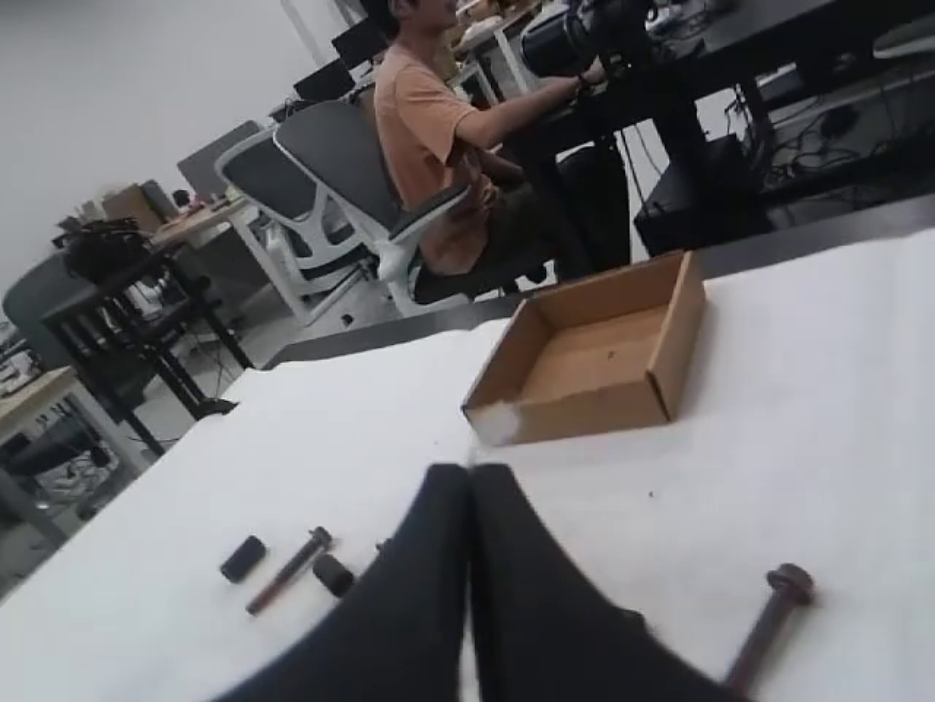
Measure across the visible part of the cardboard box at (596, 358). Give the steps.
Real size ≈ 17.4 cm
Opposite edges: (469, 395), (698, 330)
Size in pixels = sqrt((698 - 469)^2 + (395 - 330)^2) = 238 px
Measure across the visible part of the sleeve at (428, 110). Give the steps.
Real size ≈ 13.3 cm
Opposite edges: (412, 131), (447, 88)
Size in pixels = sqrt((447 - 412)^2 + (131 - 88)^2) = 55 px
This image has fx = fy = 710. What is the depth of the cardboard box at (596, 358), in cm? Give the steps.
Distance from the camera = focal length * real size / size in pixels = 710 * 17.4 / 238 = 51.9 cm
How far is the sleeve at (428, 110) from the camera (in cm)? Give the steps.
Distance from the camera = focal length * real size / size in pixels = 710 * 13.3 / 55 = 171.7 cm
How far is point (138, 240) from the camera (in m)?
2.222
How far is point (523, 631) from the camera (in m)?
0.071
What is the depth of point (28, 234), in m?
4.134
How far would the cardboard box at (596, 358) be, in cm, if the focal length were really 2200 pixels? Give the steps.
Distance from the camera = focal length * real size / size in pixels = 2200 * 17.4 / 238 = 160.8 cm
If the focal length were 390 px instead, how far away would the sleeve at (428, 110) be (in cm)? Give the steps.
Distance from the camera = focal length * real size / size in pixels = 390 * 13.3 / 55 = 94.3 cm
